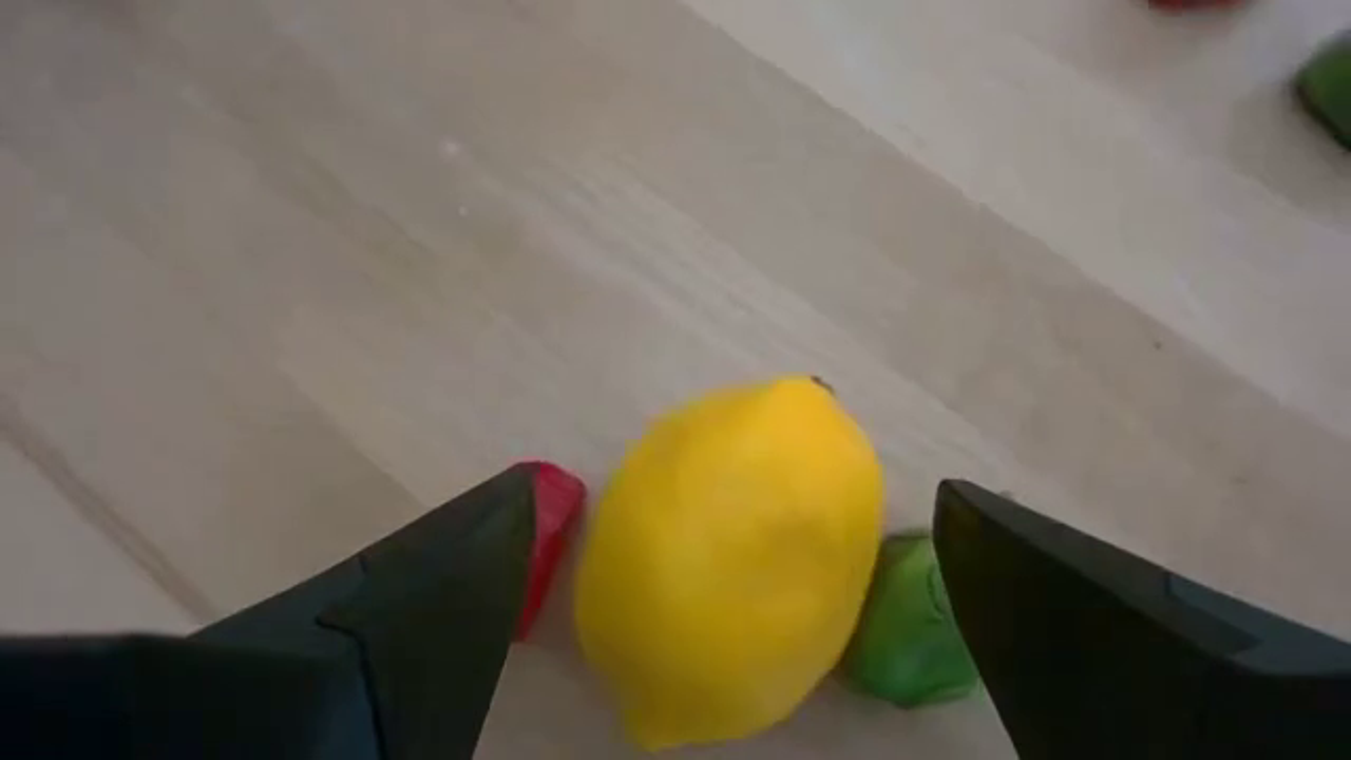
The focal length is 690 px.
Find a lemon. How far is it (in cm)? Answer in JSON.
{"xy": [729, 554], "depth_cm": 11.1}
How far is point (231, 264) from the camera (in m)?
0.177
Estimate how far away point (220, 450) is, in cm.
16.7
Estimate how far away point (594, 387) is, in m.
0.166
